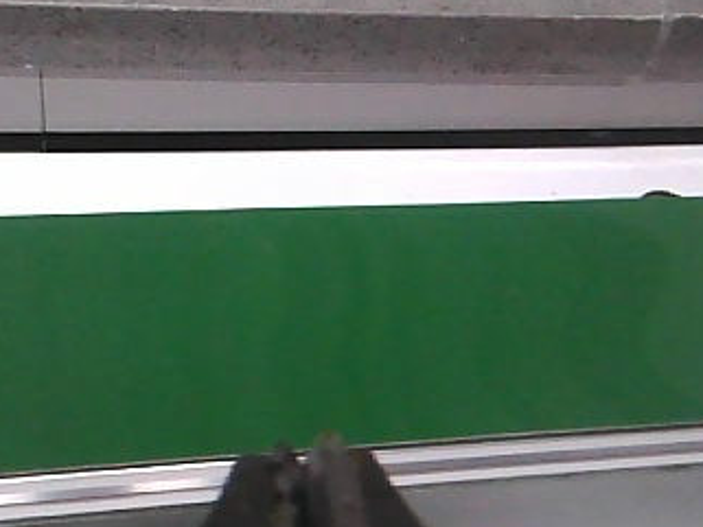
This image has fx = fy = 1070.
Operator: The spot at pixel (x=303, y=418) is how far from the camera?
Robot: 39.7 cm.
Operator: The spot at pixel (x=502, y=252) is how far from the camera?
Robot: 49.3 cm.
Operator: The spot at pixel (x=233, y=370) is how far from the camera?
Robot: 41.1 cm.
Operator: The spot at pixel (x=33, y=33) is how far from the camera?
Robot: 59.0 cm.
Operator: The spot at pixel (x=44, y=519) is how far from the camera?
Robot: 37.1 cm.
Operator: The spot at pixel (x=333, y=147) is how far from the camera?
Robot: 68.7 cm.
